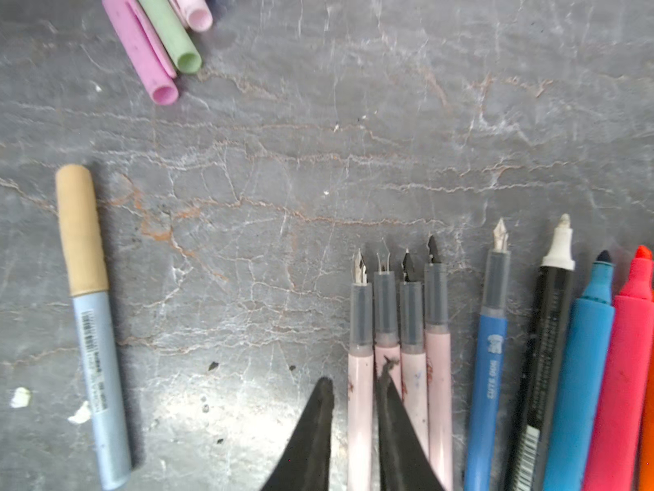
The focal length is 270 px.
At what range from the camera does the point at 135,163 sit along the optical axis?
154 mm

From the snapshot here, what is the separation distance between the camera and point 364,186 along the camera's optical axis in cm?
14.5

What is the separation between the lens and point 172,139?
15.4 cm

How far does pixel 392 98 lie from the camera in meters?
0.15

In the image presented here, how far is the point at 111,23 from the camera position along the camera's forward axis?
16.4 cm

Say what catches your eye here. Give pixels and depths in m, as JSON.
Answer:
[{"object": "pale pink pen", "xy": [360, 365], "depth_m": 0.126}, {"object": "pale blue pen", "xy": [92, 340], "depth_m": 0.135}]

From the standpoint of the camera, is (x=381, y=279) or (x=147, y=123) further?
(x=147, y=123)

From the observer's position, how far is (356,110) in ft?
0.49

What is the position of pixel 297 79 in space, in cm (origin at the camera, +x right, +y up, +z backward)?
(-1.6, 8.6, -15.4)

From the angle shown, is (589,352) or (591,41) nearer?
(589,352)

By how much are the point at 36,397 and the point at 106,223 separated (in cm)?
8.1

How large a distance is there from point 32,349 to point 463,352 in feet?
0.69

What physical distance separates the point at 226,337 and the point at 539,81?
0.21 meters

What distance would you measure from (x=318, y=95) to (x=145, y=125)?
94mm

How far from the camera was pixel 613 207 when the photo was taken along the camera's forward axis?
0.14 m

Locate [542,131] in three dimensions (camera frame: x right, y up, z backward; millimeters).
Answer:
(119, 58, -142)

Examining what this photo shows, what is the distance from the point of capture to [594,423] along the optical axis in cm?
11.8
